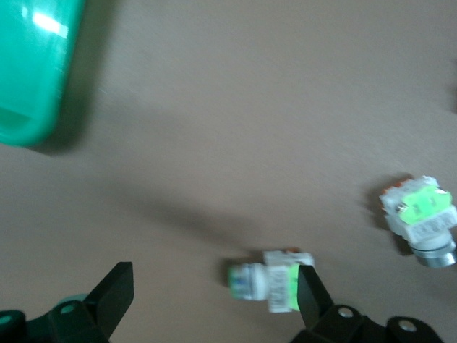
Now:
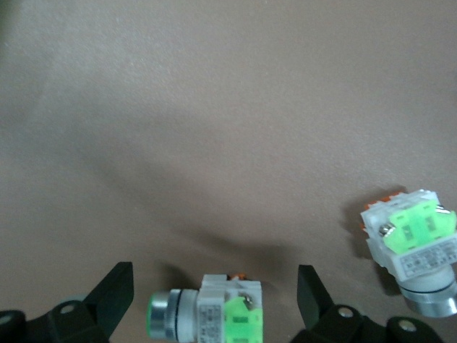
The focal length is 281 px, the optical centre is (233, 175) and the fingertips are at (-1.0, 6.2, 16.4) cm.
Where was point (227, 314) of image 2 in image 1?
[289, 277]
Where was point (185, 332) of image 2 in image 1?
[259, 292]
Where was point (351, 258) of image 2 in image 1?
[374, 230]
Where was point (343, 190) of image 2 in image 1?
[365, 180]
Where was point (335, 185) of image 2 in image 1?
[358, 177]
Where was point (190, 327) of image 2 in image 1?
[262, 288]
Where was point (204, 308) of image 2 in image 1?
[272, 273]
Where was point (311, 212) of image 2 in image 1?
[341, 198]
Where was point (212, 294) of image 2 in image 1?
[275, 263]
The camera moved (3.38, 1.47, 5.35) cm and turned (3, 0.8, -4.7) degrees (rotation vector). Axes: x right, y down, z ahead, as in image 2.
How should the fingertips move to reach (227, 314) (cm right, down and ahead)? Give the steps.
Same point in image 1: (289, 277)
Lens distortion: small
Corrected for the turn = (289, 277) rotated by (-3, -0.8, 4.7) degrees = (277, 298)
Disparity in x = 277 - 227 = 50 px
Pixels from centre = 277 - 233 = 44 px
Depth = (focal length * move right - pixels from centre * move ahead) / disparity = (281 * 3.38 - 44 * 5.35) / 50 = (949.78 - 235.4) / 50 = 714.38 / 50 = 14.3 cm
Right of the camera = (x - centre x) * depth / focal length = (227 - 233) * 14.3 / 281 = -0.3 cm
Down from the camera = (y - centre y) * depth / focal length = (314 - 175) * 14.3 / 281 = 7.1 cm
Offset = (right, down, depth) - fingertips = (-0.3, 7.1, 14.3) - (-1.0, 6.2, 16.4) = (0.7, 0.9, -2.1) cm
Between the fingers? yes
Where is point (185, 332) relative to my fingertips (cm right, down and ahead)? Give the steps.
Same point in image 1: (259, 292)
Lens distortion: small
Corrected for the turn = (259, 292) rotated by (-3, -0.8, 4.7) degrees = (245, 311)
Disparity in x = 245 - 185 = 60 px
Pixels from centre = 245 - 233 = 12 px
Depth = (focal length * move right - pixels from centre * move ahead) / disparity = (281 * 3.38 - 12 * 5.35) / 60 = (949.78 - 64.2) / 60 = 885.58 / 60 = 14.8 cm
Right of the camera = (x - centre x) * depth / focal length = (185 - 233) * 14.8 / 281 = -2.5 cm
Down from the camera = (y - centre y) * depth / focal length = (332 - 175) * 14.8 / 281 = 8.3 cm
Offset = (right, down, depth) - fingertips = (-2.5, 8.3, 14.8) - (-1.0, 6.2, 16.4) = (-1.5, 2.1, -1.6) cm
Between the fingers? no
